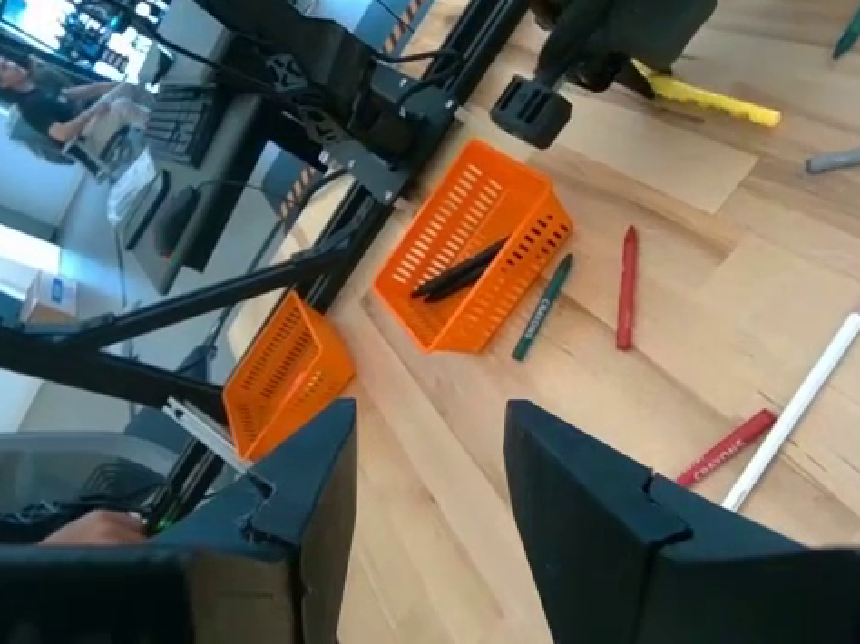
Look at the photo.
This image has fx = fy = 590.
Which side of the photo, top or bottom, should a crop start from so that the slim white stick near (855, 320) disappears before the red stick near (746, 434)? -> top
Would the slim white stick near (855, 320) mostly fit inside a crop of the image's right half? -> yes
